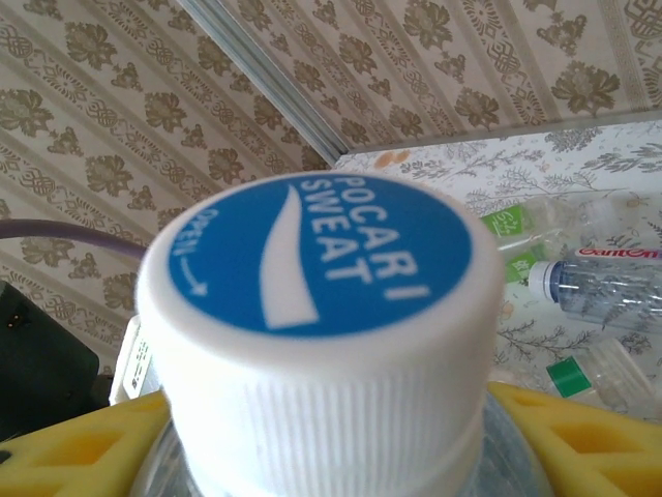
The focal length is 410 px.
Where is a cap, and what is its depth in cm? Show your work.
Position in the image: (541, 269)
Edges: (541, 297), (543, 261)
Span in the image = √((543 - 541)² + (297 - 261)²) = 36 px
Real span ≈ 2.9 cm
Depth = focal length · real span / span in the image = 410 · 2.9 / 36 = 33.0 cm
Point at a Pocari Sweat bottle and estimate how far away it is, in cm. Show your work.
Position in the image: (318, 308)
Edges: (149, 334), (494, 334)
Span in the image = 494 - 149 = 345 px
Real span ≈ 4.5 cm
Depth = focal length · real span / span in the image = 410 · 4.5 / 345 = 5.3 cm
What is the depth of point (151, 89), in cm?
66.3
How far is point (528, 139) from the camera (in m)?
0.48
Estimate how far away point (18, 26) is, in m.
0.56
